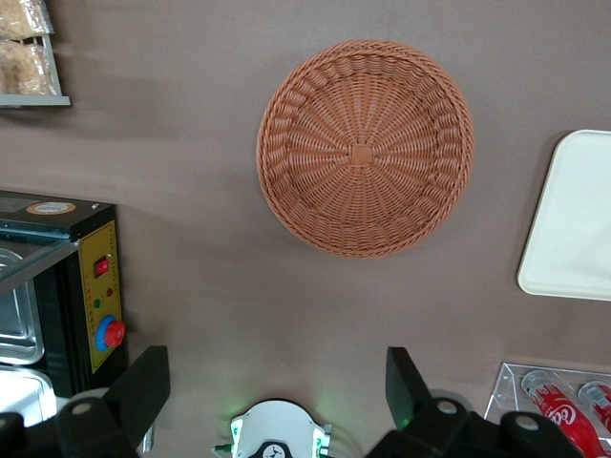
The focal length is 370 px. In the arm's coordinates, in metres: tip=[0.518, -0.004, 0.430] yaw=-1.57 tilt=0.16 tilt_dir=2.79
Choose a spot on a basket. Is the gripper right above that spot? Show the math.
Basket: at (366, 142)
Going straight down, the gripper lands at: (313, 182)
Gap right in the image ≈ 0.076 m
Gap up in the image ≈ 0.058 m
Image right, in the arm's axes = (cos(yaw), sin(yaw)) = (cos(-1.57), sin(-1.57)) = (0.001, -1.000)
Image up, in the arm's axes = (-sin(yaw), cos(yaw)) = (1.000, 0.001)
Move = gap right × image right + gap up × image up = 0.076 × (0.001, -1.000) + 0.058 × (1.000, 0.001) = (0.058, -0.076) m
Target = tip + move = (0.518, -0.004) + (0.058, -0.076) = (0.576, -0.080) m
Length of the move = √(0.058² + (-0.076)²) = 0.096 m
Lined up (within 0.02 m)? 0.096 ≥ 0.02, so no
